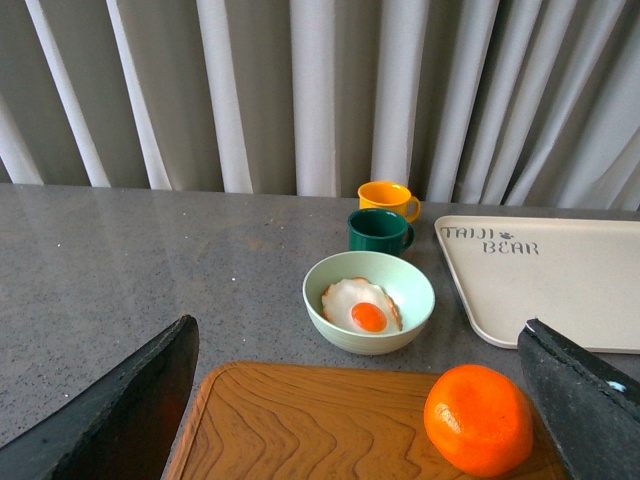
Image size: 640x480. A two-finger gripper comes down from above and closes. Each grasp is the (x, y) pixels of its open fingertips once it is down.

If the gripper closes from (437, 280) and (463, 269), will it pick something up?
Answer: Yes

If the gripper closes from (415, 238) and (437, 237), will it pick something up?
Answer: No

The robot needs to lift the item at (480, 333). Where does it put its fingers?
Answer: [[442, 284], [464, 283]]

